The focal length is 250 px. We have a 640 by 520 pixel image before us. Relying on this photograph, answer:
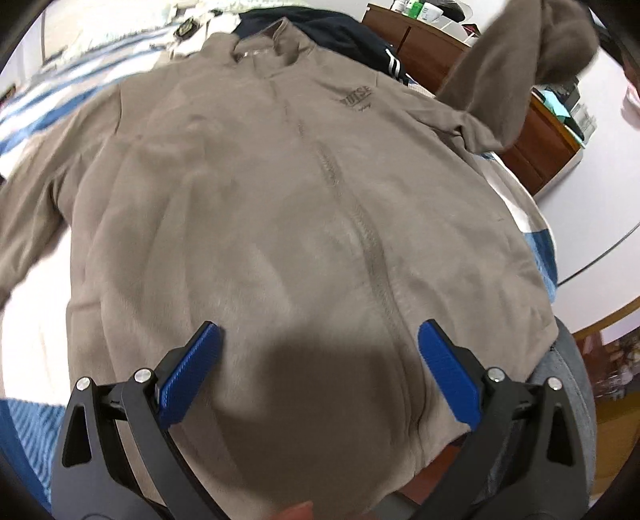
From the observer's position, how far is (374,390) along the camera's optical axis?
0.444 ft

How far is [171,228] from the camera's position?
13.4cm

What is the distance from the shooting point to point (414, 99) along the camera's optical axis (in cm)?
35.8

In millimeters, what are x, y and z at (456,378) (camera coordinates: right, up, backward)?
(51, -45, -76)

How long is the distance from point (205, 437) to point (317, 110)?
0.35 meters

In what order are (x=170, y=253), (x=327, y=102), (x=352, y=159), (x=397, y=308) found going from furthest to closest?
1. (x=327, y=102)
2. (x=352, y=159)
3. (x=397, y=308)
4. (x=170, y=253)

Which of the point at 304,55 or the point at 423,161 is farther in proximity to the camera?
the point at 304,55

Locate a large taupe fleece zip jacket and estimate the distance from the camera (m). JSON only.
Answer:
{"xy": [279, 208], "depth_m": 0.179}

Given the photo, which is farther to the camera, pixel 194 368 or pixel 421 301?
pixel 421 301

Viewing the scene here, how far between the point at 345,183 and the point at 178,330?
0.17 meters

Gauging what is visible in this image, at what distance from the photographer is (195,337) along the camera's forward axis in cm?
9.5

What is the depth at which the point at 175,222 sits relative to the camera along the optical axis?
0.451 feet

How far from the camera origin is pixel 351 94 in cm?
32.1

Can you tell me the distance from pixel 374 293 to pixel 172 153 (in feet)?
0.65

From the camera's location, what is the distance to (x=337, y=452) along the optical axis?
111mm

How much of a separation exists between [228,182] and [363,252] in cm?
11.8

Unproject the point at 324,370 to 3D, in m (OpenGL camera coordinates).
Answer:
(0.003, -0.064, -0.133)

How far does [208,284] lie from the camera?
0.13 meters
